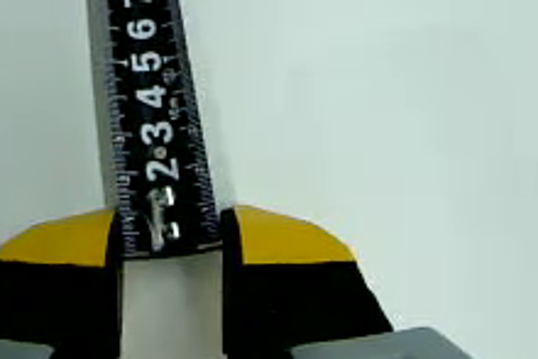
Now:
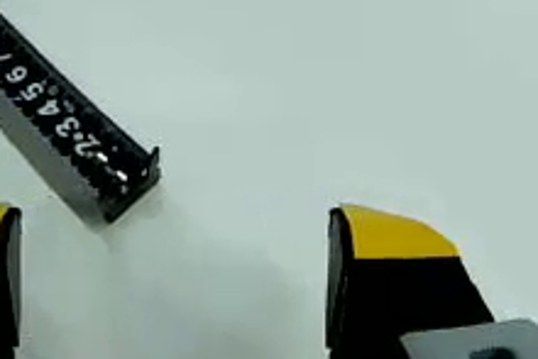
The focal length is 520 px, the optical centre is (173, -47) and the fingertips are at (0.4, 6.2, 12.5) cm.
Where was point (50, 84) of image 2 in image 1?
[170, 66]
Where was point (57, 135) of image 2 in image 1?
[138, 137]
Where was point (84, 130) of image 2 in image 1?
[171, 149]
